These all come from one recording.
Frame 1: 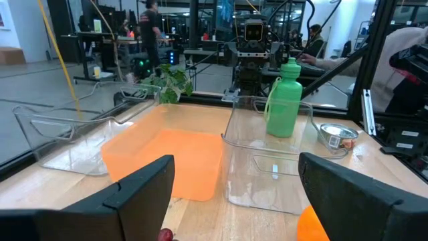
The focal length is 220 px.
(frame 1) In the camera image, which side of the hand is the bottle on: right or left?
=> right
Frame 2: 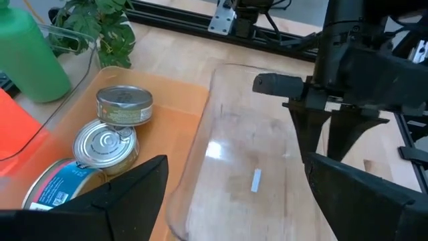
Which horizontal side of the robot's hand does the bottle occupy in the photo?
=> left
